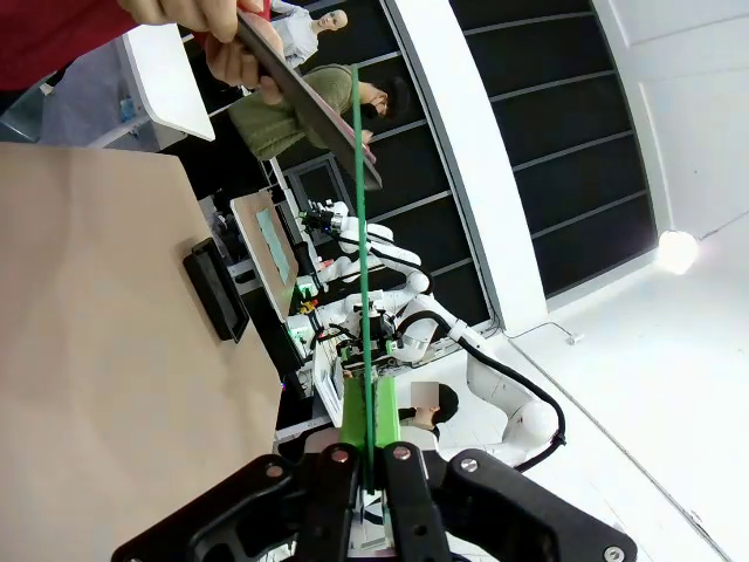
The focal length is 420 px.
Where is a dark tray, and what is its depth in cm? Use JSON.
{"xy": [214, 286], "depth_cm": 75.4}
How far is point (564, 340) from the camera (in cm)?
453.9
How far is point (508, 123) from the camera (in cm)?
457.9
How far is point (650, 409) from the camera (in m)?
3.036
